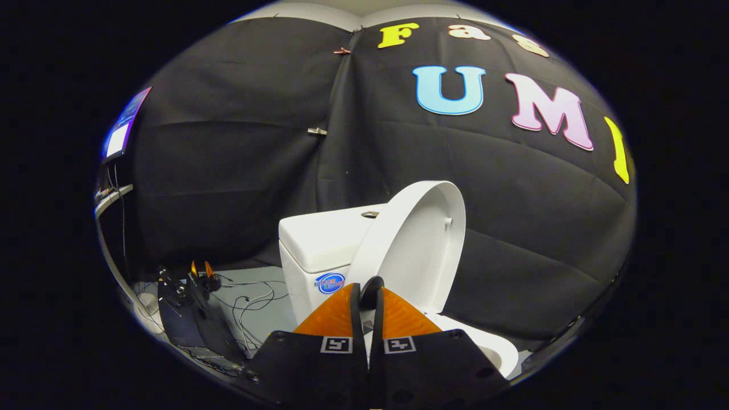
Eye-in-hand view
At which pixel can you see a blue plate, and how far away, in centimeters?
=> no blue plate in this image
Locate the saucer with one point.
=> not in view
